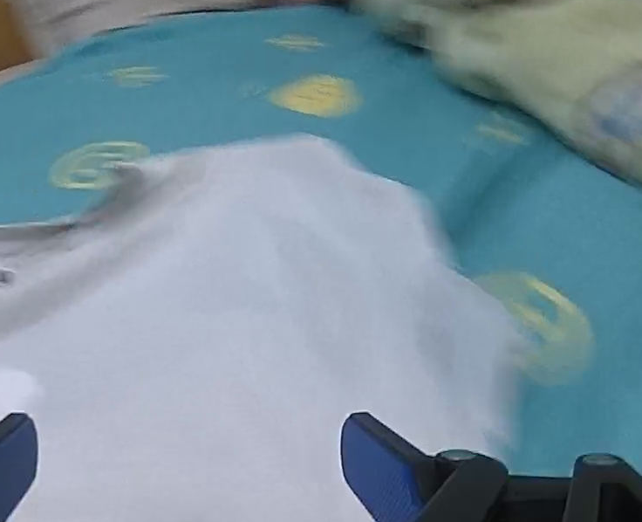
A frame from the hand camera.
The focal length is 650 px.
Q: distance camera the spot at <297, 100>
Use millimetres. Just the number.
A: 594
Q: How far away does the spot at <322, 387> sit from the point where this was shot (millimetres)? Just the number.
A: 290
Q: Tell me the distance from the viewpoint to the spot at <560, 240>. Use millimetres. Just the number.
A: 396
